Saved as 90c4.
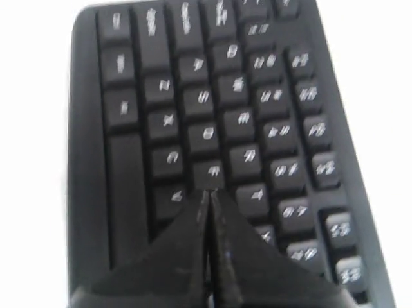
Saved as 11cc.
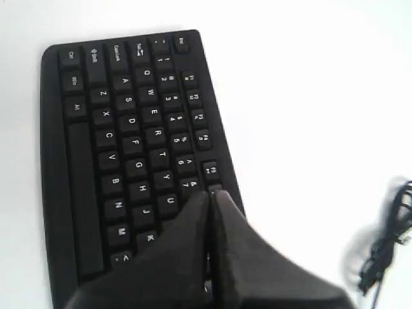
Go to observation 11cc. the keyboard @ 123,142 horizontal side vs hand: left
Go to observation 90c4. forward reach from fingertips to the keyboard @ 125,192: 1.2 inches
